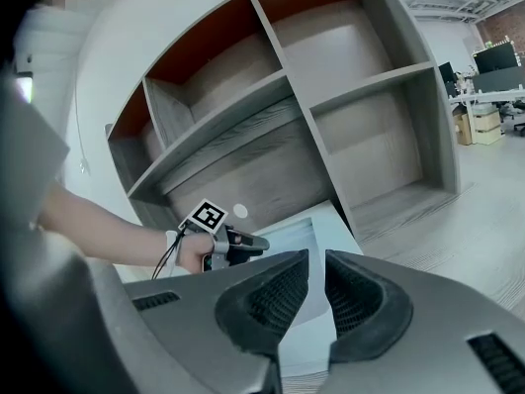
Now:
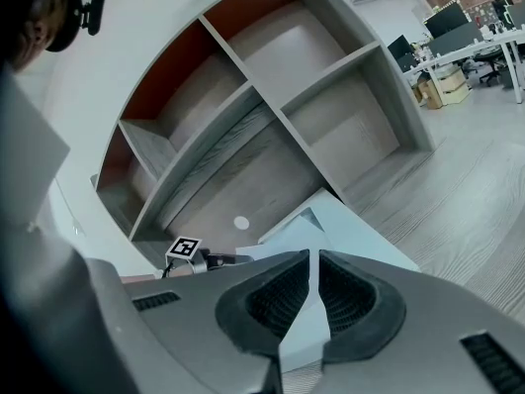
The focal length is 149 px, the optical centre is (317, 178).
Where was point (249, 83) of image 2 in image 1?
[283, 72]
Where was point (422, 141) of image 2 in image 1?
[449, 180]
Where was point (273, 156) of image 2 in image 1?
[289, 154]
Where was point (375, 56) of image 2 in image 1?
[423, 78]
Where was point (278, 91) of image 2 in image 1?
[311, 88]
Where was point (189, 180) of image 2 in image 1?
[199, 155]
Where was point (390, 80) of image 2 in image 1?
[433, 107]
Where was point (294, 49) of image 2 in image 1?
[339, 49]
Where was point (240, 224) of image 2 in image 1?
[239, 212]
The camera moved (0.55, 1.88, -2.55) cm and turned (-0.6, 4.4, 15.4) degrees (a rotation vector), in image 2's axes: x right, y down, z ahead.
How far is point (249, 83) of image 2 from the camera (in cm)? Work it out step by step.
In image 1: (283, 72)
Lens distortion: too large to triangulate
Depth ≈ 22.2 cm
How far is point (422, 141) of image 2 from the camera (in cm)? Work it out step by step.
In image 1: (449, 180)
Lens distortion: too large to triangulate
Depth ≈ 32.7 cm
